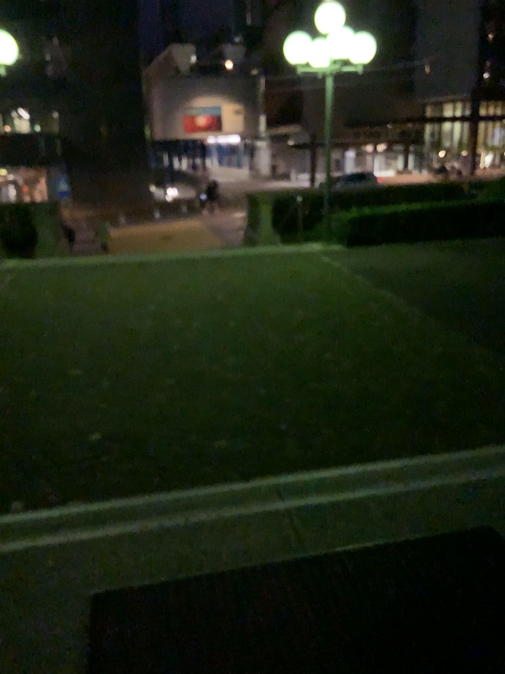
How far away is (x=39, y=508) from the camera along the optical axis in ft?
10.2

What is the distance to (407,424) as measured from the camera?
13.2ft

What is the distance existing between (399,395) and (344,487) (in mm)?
1973

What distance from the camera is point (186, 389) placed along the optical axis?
15.5 ft

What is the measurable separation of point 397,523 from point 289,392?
2344mm

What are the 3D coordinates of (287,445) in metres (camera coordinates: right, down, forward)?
(0.23, 0.77, 3.79)

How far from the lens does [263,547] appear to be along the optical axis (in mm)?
2195

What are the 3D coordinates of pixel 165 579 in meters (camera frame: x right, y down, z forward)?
(-0.31, 0.90, 2.05)

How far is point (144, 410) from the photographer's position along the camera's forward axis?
171 inches

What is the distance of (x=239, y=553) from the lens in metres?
2.17

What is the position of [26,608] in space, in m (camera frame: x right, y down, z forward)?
(-0.77, 0.95, 1.95)

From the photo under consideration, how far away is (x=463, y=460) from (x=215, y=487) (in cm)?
122

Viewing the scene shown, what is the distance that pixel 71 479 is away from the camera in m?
3.44

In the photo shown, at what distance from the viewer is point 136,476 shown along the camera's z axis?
3479 millimetres

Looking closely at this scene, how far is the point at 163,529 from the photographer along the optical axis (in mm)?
2334
